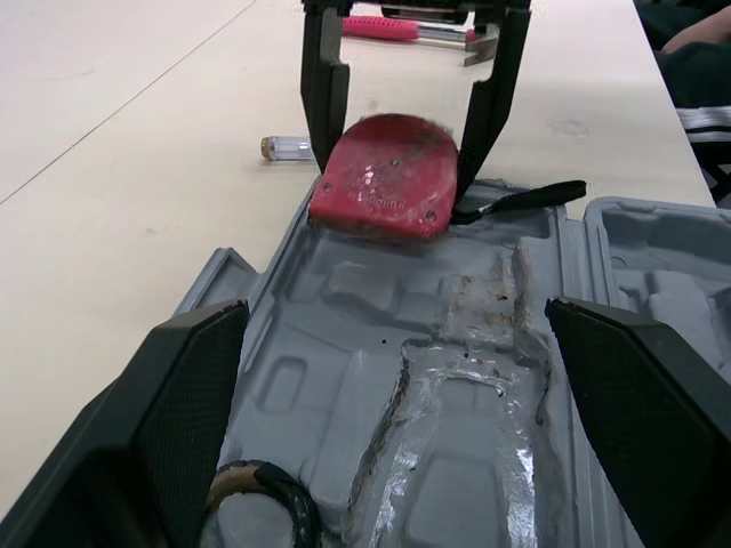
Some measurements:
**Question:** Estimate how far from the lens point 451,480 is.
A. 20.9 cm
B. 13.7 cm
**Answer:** B. 13.7 cm

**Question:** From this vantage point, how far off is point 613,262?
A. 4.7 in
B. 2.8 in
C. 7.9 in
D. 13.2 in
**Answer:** C. 7.9 in

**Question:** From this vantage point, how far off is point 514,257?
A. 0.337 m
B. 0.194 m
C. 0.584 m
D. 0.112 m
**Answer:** B. 0.194 m

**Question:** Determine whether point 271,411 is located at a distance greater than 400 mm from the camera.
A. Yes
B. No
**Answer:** B. No

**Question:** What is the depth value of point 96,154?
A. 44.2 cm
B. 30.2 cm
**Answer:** B. 30.2 cm

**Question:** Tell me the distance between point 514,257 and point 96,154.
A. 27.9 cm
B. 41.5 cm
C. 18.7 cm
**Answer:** A. 27.9 cm

